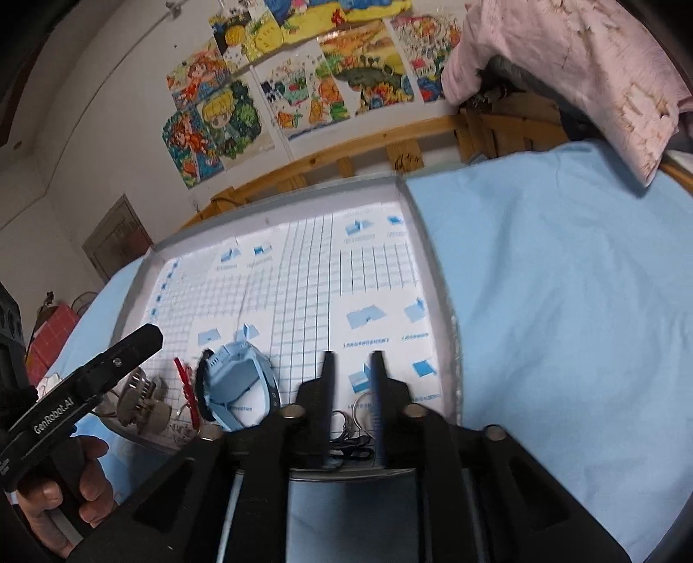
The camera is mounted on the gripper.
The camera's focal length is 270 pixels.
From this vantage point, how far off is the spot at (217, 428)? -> Maybe 67 mm.
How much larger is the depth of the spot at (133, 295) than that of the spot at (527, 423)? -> 167 mm, approximately.
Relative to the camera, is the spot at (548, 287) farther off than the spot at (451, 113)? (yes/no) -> No.
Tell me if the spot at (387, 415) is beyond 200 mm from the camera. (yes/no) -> No.
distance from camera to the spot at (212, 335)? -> Looks like 219 mm.
